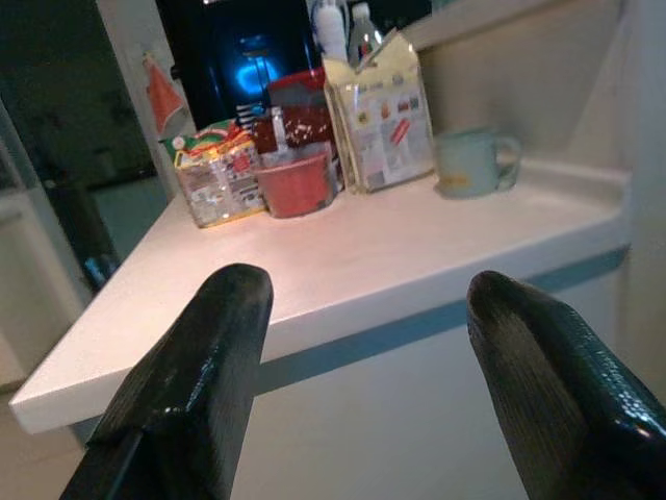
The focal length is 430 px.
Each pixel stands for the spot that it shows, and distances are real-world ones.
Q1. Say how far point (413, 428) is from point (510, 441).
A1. In the real scene, point (413, 428) and point (510, 441) are separated by 41.8 centimeters, point to point.

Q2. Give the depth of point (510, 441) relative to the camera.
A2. Relative to the camera, point (510, 441) sits at a depth of 8.3 centimeters.

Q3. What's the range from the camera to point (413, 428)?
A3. From the lens, point (413, 428) is about 46.6 centimeters away.

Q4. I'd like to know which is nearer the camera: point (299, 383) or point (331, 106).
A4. In this photo, of point (299, 383) and point (331, 106), the one closer to the camera is point (299, 383).

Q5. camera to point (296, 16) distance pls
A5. Point (296, 16) appears at a camera distance of 85.0 centimeters.

